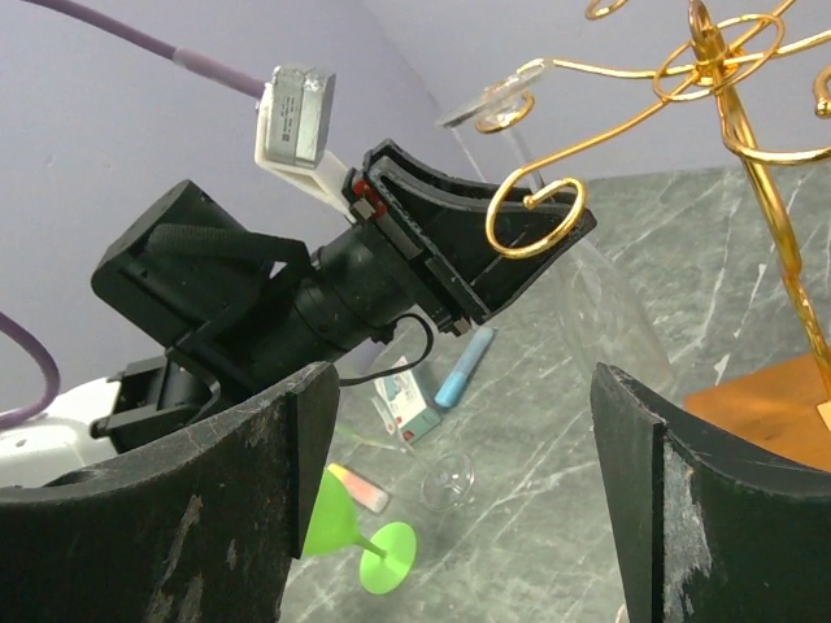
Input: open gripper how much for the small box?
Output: approx. 6.2 cm
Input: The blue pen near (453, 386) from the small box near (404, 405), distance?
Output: approx. 6.5 cm
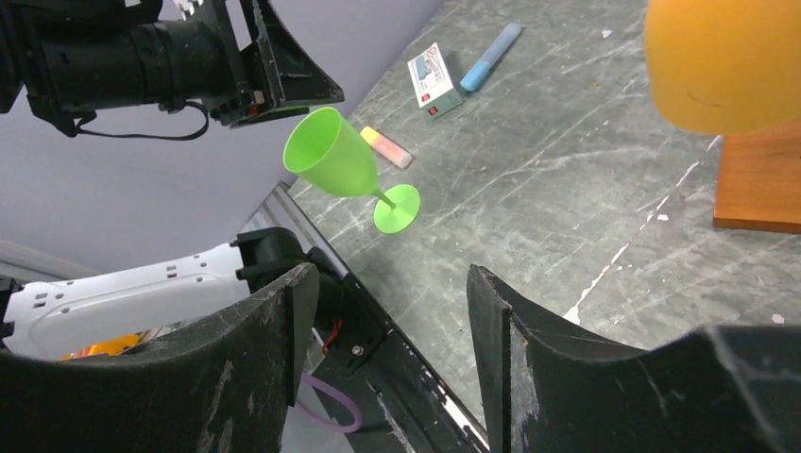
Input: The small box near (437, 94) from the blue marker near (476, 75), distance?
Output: approx. 6.1 cm
